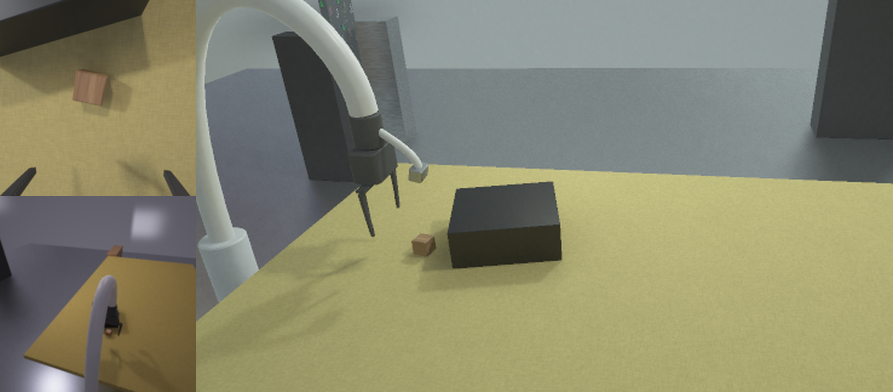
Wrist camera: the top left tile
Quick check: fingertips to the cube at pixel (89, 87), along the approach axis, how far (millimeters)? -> approximately 39mm
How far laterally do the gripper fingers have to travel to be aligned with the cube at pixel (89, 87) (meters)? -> left by 0.01m
